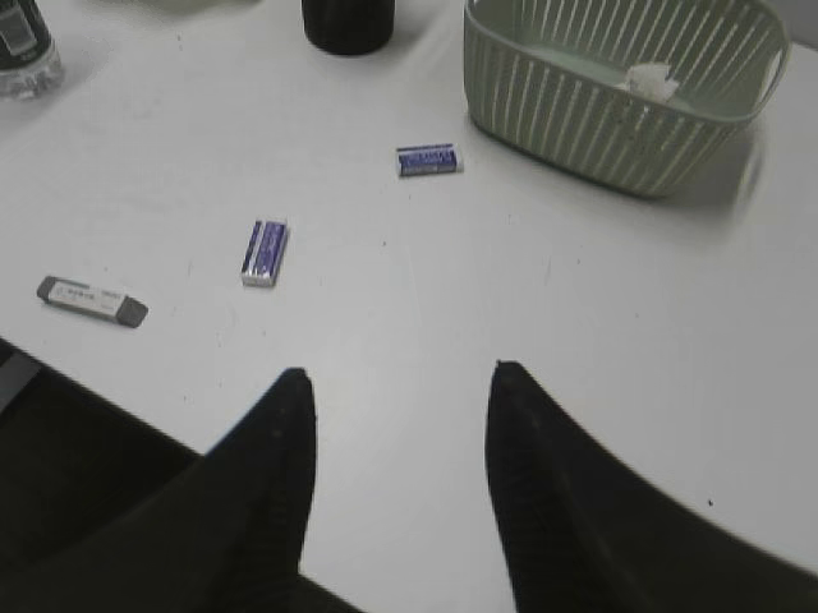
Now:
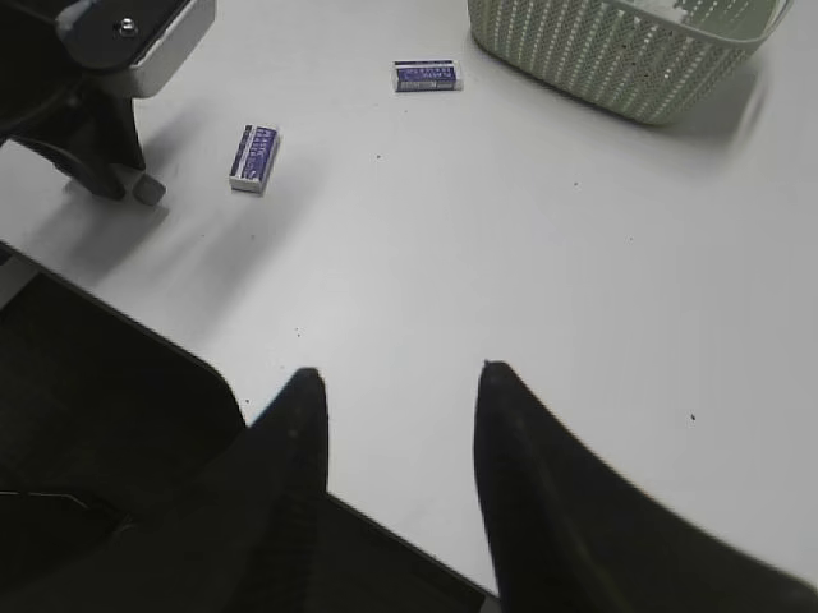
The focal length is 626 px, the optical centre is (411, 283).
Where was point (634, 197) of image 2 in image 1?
[639, 270]
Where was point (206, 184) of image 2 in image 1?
[218, 280]
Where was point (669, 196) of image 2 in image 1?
[673, 267]
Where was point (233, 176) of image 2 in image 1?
[244, 273]
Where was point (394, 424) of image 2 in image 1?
[412, 521]
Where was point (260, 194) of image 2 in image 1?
[271, 288]
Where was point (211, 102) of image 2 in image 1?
[221, 198]
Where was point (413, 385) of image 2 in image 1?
[429, 477]
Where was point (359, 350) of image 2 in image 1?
[374, 443]
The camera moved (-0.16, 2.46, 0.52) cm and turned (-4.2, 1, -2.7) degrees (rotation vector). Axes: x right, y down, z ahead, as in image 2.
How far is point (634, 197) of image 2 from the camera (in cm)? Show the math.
Match in image 1: (639, 270)
Lens distortion: small
Corrected for the turn = (639, 270) rotated by (4.2, -1, 2.7) degrees = (629, 235)
Parallax in y = 235 - 197 = 38 px
Pixels from centre = 235 - 283 = -48 px
Depth = (focal length * move down - pixels from centre * move ahead) / parallax = (626 * 2.46 - (-48) * 0.52) / 38 = (1539.96 - (-24.96)) / 38 = 1564.92 / 38 = 41.2 cm
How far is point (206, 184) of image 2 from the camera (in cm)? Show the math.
Match in image 1: (218, 280)
Lens distortion: small
Corrected for the turn = (218, 280) rotated by (4.2, -1, 2.7) degrees = (207, 224)
Parallax in y = 224 - 184 = 40 px
Pixels from centre = 224 - 283 = -59 px
Depth = (focal length * move down - pixels from centre * move ahead) / parallax = (626 * 2.46 - (-59) * 0.52) / 40 = (1539.96 - (-30.68)) / 40 = 1570.64 / 40 = 39.3 cm
